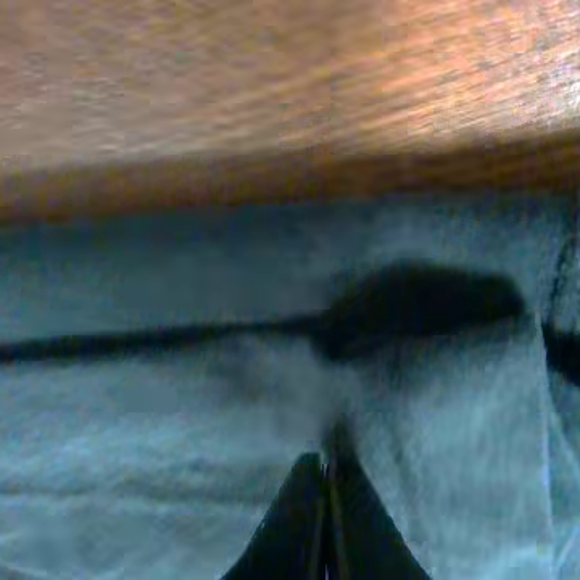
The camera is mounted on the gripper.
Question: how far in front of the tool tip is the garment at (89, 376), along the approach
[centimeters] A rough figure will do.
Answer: 2 centimeters.

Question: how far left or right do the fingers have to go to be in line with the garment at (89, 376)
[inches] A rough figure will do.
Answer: Left: 2 inches.

